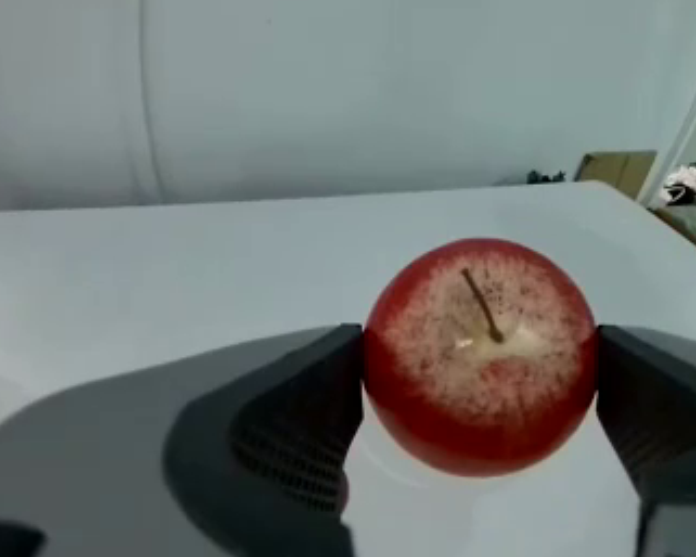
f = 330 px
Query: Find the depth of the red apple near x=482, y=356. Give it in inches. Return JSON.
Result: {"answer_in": 2.9}
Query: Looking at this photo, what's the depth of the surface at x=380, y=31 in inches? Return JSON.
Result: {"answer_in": 15.3}
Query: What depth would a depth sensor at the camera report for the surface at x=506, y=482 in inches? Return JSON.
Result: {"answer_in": 8.9}
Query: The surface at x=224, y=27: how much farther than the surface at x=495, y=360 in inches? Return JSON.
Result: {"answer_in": 10.8}
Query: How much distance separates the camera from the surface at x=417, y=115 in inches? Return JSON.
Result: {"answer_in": 20.0}
